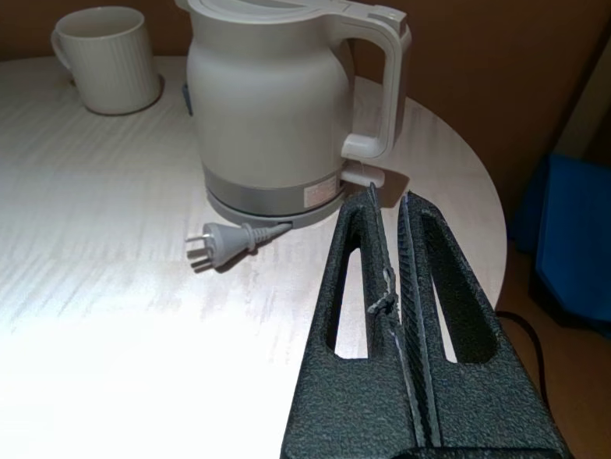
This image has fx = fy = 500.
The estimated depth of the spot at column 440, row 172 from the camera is 488mm.
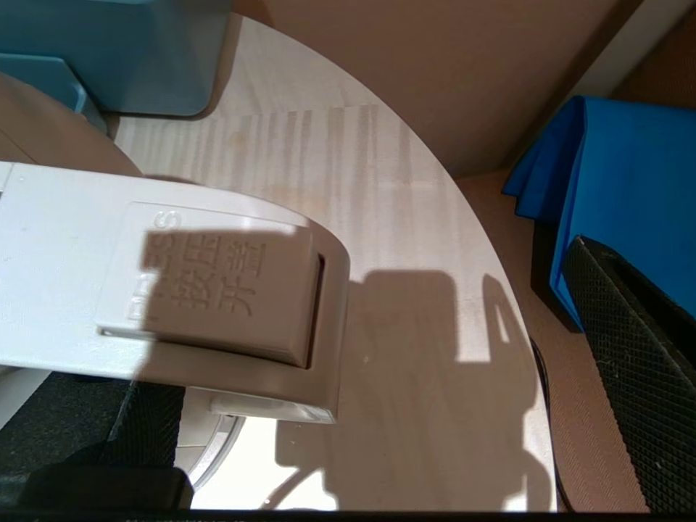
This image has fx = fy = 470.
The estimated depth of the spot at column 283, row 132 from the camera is 280mm.
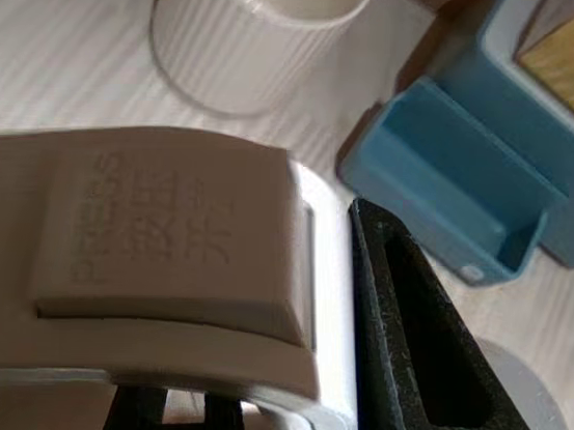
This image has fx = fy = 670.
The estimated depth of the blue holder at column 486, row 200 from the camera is 429mm.
